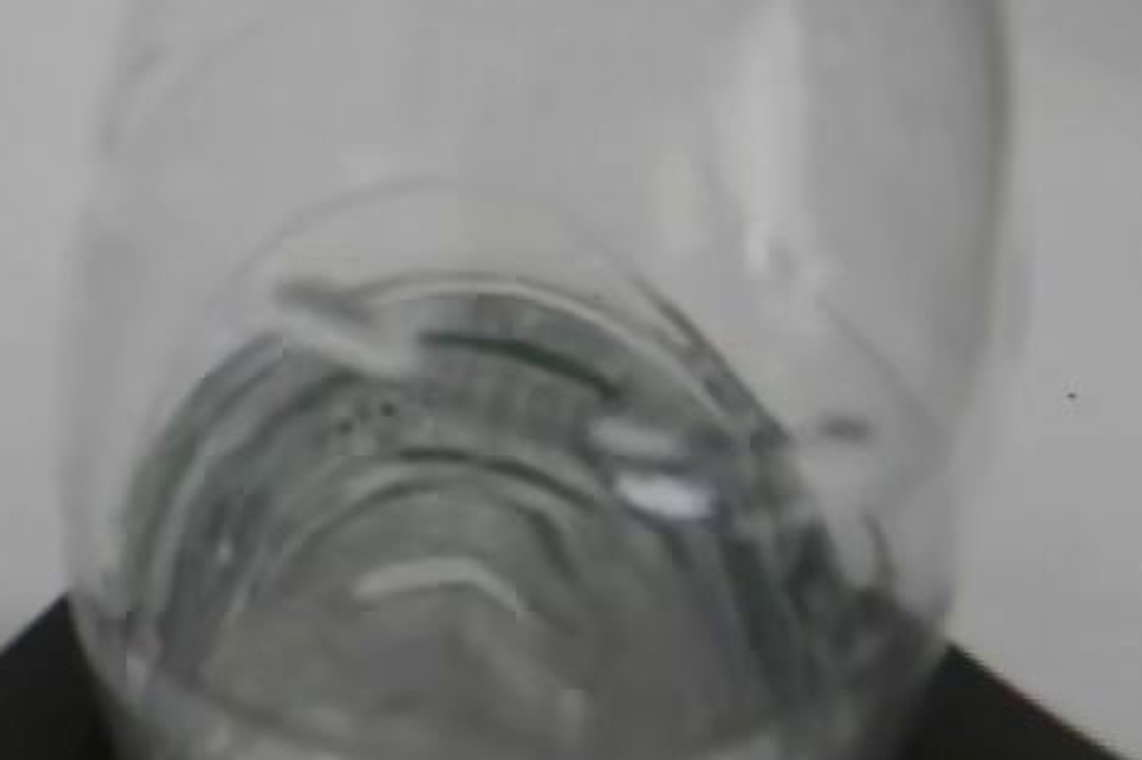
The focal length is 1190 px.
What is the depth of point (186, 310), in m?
0.25
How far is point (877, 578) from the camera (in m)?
0.21
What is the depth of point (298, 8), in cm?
33.6
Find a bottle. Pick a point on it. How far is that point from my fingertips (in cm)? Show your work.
Where the fingertips would meet: at (465, 574), depth ≈ 12.0 cm
Bottle: at (532, 332), depth ≈ 24.1 cm
Forward = object depth − fingertip depth = 24.1 − 12.0 = 12.1 cm
Right of the fingertips ≈ 1.6 cm
Down from the fingertips ≈ -1.3 cm
Distance = √(forward² + right² + down²) = √(12.1² + 1.6² + (-1.3)²) = 12.3 cm
